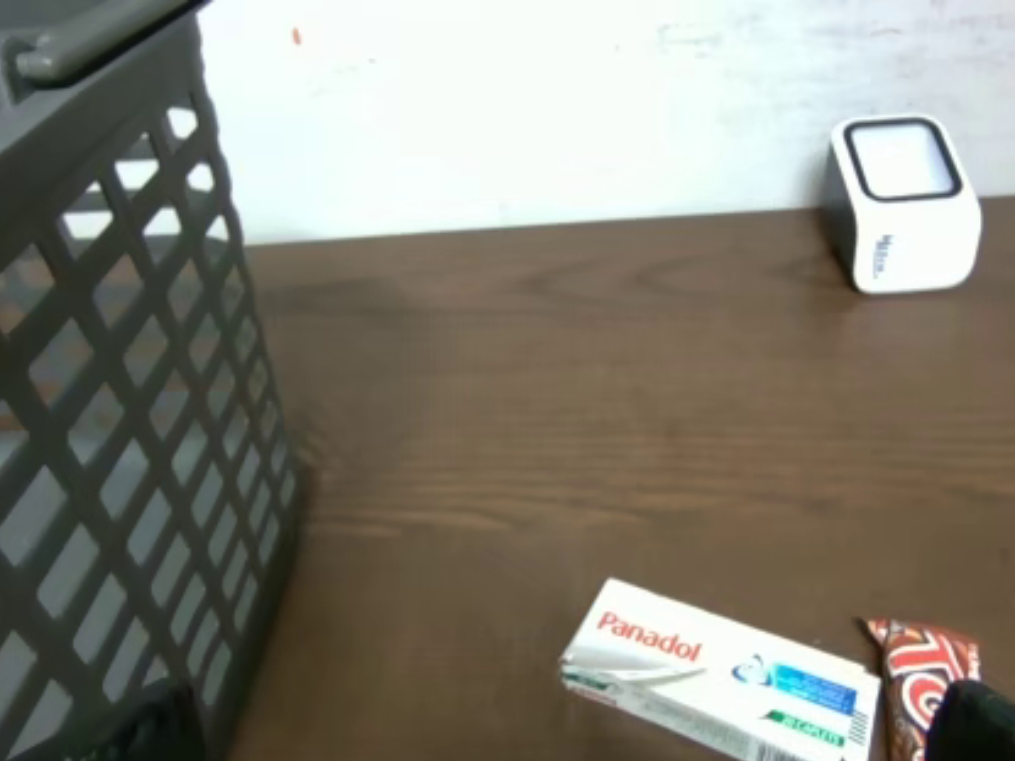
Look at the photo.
From the image, the width of the Panadol box is estimated at 5.4 cm.
Taking its longest dimension, the Panadol box measures about 12.6 cm.
